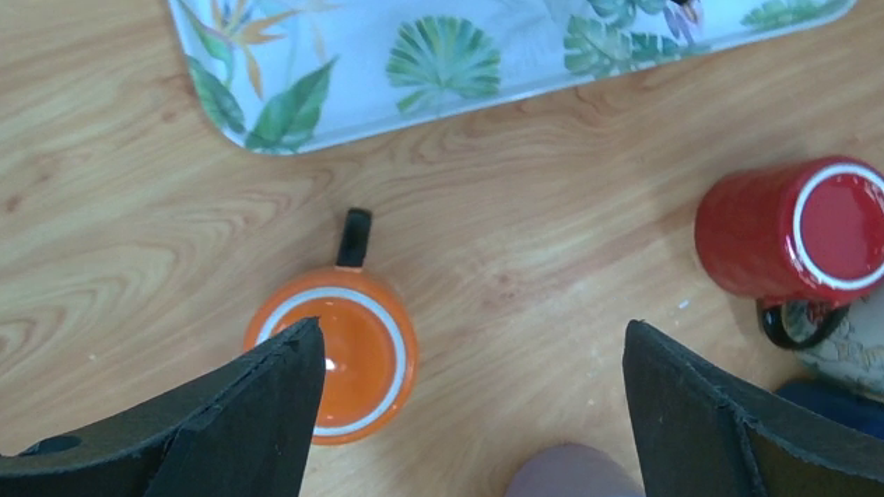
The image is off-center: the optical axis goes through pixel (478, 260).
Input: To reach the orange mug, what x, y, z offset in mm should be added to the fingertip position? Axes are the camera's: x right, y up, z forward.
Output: (-64, 1, 134)
